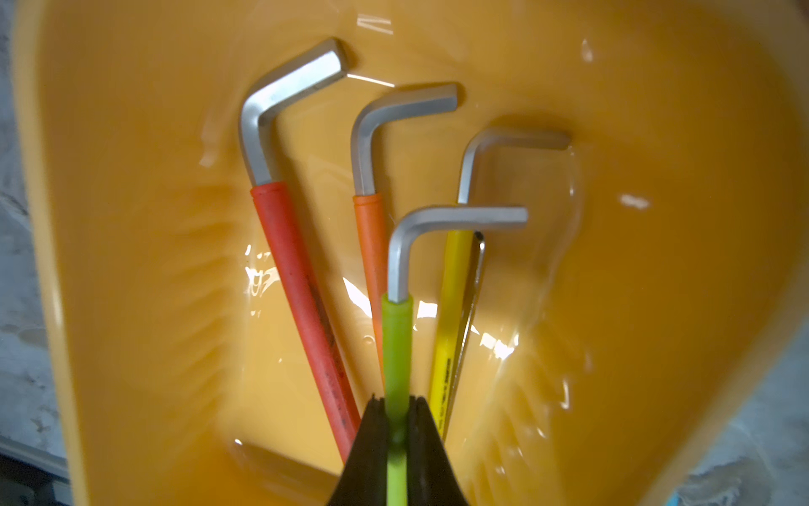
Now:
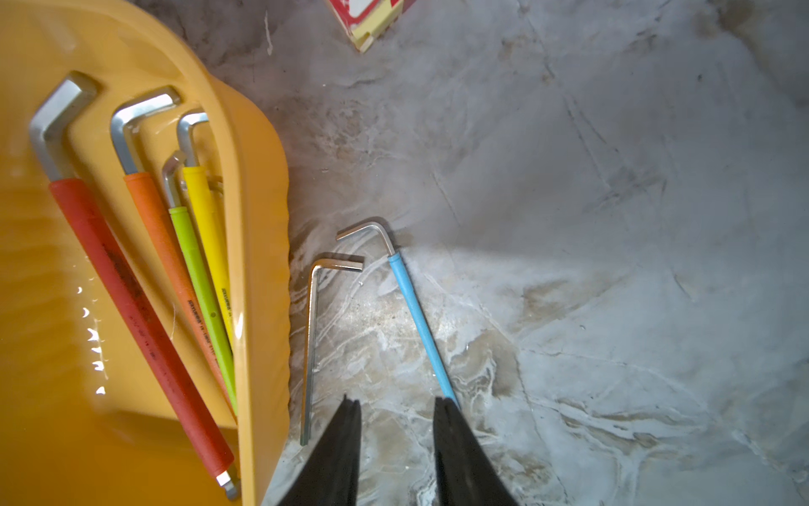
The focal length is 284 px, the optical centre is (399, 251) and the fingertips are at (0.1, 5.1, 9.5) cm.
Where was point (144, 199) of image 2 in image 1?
[371, 230]
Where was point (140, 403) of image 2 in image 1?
[273, 440]
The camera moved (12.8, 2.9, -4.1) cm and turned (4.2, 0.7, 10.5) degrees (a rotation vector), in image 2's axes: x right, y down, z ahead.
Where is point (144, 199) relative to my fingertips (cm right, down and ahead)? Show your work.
Same point in image 1: (371, 230)
Lens distortion: small
With the camera's turn undone = (371, 230) rotated by (-4.2, -0.7, -10.5) degrees = (366, 256)
Parallax in x = 366 - 144 = 222 px
Pixels from centre = 366 - 399 = -33 px
Depth = (focal length · move right - pixels from centre · move ahead) / parallax = (284 · 12.8 - (-33) · (-4.1)) / 222 = (3635.2 - 135.3) / 222 = 3499.9 / 222 = 15.8 cm
Right of the camera ≈ -14.2 cm
Down from the camera ≈ -2.7 cm
Offset = (right, down, depth) - fingertips = (-14.2, -2.7, 15.8) - (0.1, 5.1, 9.5) = (-14.3, -7.8, 6.3) cm
Between the fingers? no
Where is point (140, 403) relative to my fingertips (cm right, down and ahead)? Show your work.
Same point in image 1: (273, 440)
Lens distortion: small
With the camera's turn undone = (273, 440) rotated by (-4.2, -0.7, -10.5) degrees = (302, 495)
Parallax in x = 302 - 140 = 162 px
Pixels from centre = 302 - 399 = -97 px
Depth = (focal length · move right - pixels from centre · move ahead) / parallax = (284 · 12.8 - (-97) · (-4.1)) / 162 = (3635.2 - 397.7) / 162 = 3237.5 / 162 = 20.0 cm
Right of the camera ≈ -18.3 cm
Down from the camera ≈ 10.0 cm
Offset = (right, down, depth) - fingertips = (-18.3, 10.0, 20.0) - (0.1, 5.1, 9.5) = (-18.4, 4.9, 10.5) cm
Between the fingers? no
